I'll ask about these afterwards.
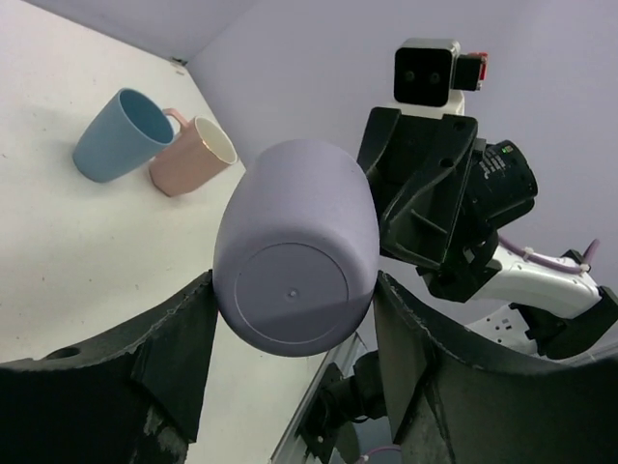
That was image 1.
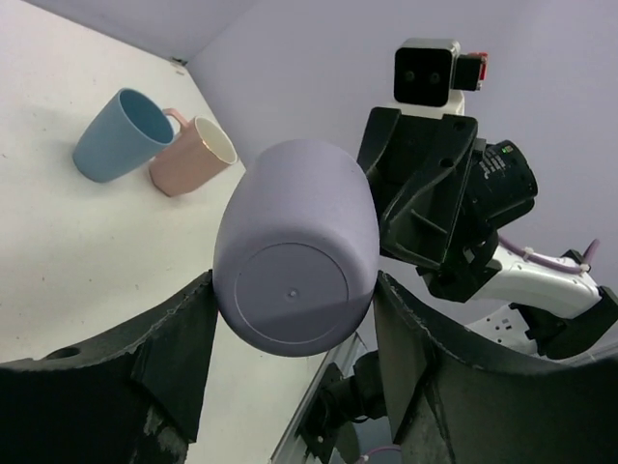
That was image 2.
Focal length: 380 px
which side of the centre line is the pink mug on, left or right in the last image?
Left.
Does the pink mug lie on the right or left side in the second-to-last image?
Left.
